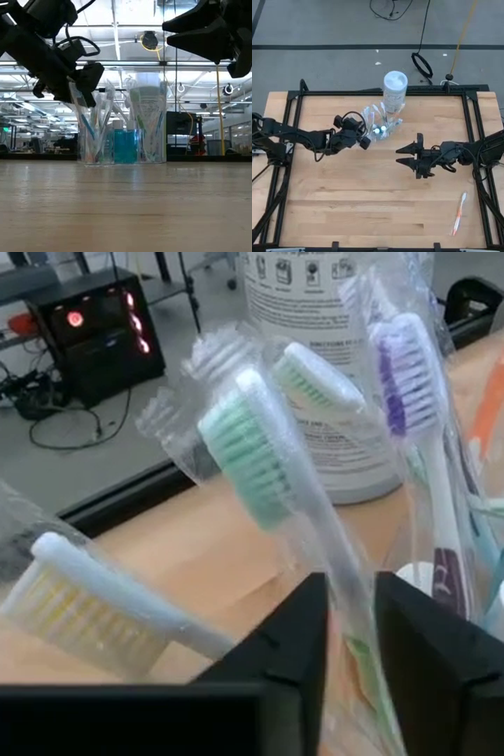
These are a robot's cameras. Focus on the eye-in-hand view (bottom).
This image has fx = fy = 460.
To aim the TCP right at the green-bristled toothbrush at 261,462, is that up or down in the image?
A) down
B) up
B
Along the tool's pointing axis, how far past the tip is the green-bristled toothbrush at 261,462? Measure in cm.
1.3 cm
How far left or right should I steer the arm to line up with the green-bristled toothbrush at 261,462?
A) 2.1 cm left
B) 2.1 cm right
A
